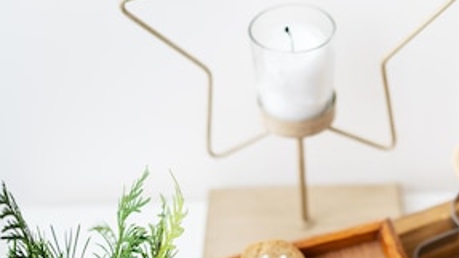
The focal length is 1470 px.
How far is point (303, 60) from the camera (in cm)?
89.4
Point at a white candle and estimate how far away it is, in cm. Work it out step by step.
Location: (293, 61)
Endpoints: (290, 5), (298, 119)
Size in the image = √((298 − 290)² + (119 − 5)²) = 114 px
True size ≈ 7.1 cm
Depth = focal length × true size ÷ size in the image = 1470 × 7.1 ÷ 114 = 91.6 cm
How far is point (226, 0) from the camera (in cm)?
95.1
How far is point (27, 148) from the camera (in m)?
1.02
